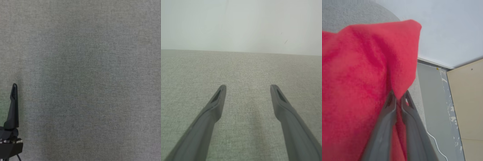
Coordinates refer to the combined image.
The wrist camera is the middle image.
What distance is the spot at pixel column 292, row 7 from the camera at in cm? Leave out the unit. 41.8
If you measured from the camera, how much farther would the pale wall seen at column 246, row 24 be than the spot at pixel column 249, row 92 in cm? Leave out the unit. 26.4
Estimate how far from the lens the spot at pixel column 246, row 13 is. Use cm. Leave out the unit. 41.8
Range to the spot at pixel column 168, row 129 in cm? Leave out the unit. 12.2
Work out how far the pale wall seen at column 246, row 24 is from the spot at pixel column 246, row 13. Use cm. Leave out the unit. 3.8
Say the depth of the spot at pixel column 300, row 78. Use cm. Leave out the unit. 21.9
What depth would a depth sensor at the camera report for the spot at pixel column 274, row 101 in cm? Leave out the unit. 8.9
